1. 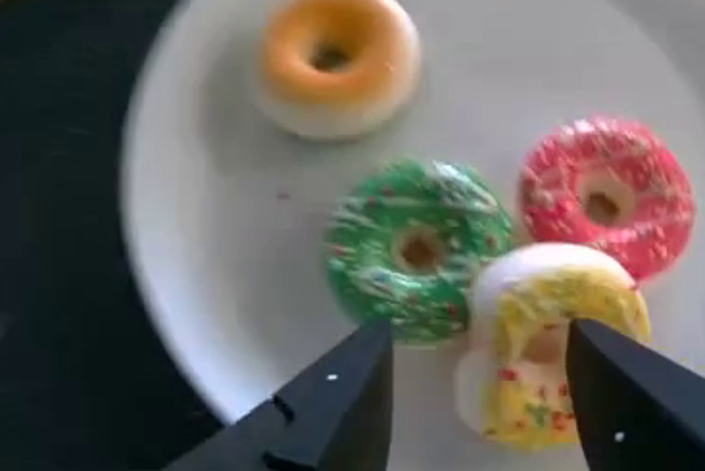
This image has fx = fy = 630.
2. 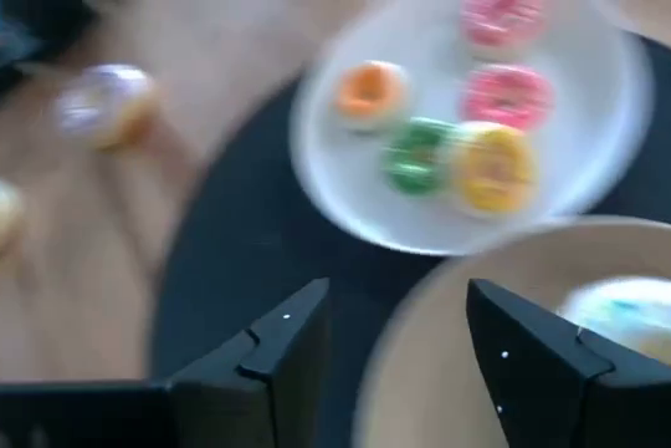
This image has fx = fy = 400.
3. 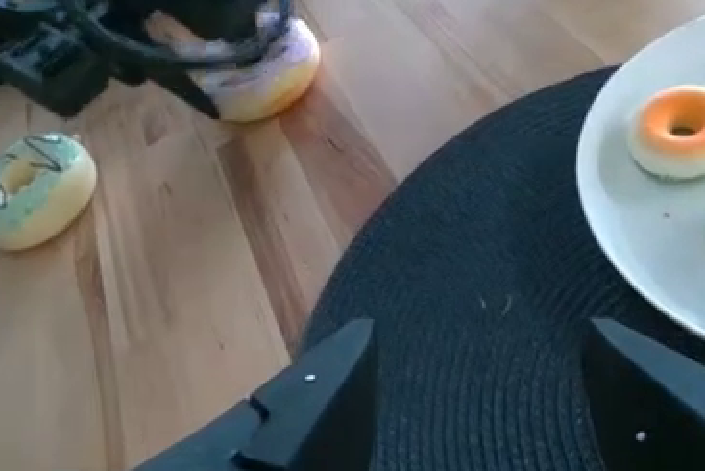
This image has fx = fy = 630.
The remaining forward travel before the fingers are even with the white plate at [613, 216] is 17.4 centimetres.
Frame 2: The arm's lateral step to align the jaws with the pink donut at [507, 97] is 6.9 centimetres to the right.
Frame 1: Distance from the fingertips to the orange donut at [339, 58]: 11.0 centimetres.
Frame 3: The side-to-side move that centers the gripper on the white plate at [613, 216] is 7.3 centimetres to the right.
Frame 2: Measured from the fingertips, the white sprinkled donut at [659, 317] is 11.6 centimetres away.
